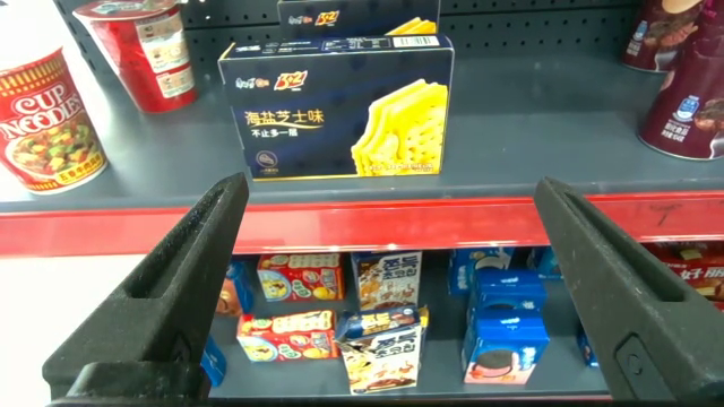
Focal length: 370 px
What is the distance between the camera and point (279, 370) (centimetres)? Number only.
60.2
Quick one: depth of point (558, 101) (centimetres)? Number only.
40.0
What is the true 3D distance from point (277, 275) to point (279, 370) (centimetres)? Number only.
15.4
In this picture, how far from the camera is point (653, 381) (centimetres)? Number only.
7.1
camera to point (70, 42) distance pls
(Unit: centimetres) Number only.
51.9
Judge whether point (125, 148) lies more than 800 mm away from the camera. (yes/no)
no
